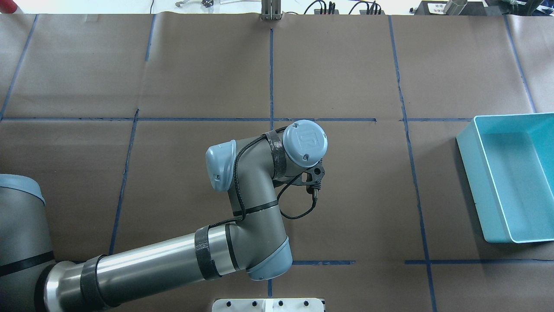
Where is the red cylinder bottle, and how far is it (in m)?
(6, 6), 1.141 m
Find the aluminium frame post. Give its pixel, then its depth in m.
(270, 9), 0.991 m
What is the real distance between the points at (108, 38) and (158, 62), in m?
0.20
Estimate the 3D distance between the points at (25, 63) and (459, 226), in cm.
136.8
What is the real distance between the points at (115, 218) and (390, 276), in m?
0.72
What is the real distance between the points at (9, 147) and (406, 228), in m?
1.12
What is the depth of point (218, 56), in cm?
97.9
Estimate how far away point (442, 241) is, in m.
0.78
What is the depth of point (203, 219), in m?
0.79
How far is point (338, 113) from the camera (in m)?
0.91
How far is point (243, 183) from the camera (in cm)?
46.3
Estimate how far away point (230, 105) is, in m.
0.92
